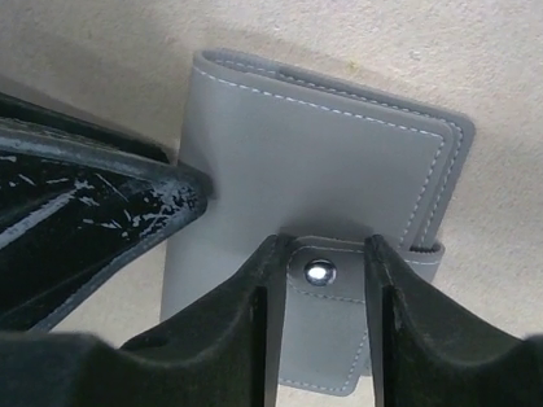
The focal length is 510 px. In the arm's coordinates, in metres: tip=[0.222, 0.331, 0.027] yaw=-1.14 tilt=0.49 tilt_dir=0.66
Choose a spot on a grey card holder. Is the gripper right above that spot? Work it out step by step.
Grey card holder: at (331, 162)
Going straight down, the gripper lands at: (329, 231)
Error right in the picture ~ 0.001 m
Error up in the picture ~ 0.023 m
Picture right, in the arm's axes = (cos(yaw), sin(yaw)) = (cos(-1.14), sin(-1.14)) = (0.418, -0.909)
Picture up, in the arm's axes = (-sin(yaw), cos(yaw)) = (0.909, 0.418)
Move = error right * picture right + error up * picture up = 0.001 * (0.418, -0.909) + 0.023 * (0.909, 0.418) = (0.021, 0.009) m
Target = tip + move = (0.222, 0.331) + (0.021, 0.009) = (0.243, 0.340) m
Length of the move = sqrt(0.021**2 + 0.009**2) = 0.023 m
Lined up (within 0.02 m)? 0.023 >= 0.02, so no
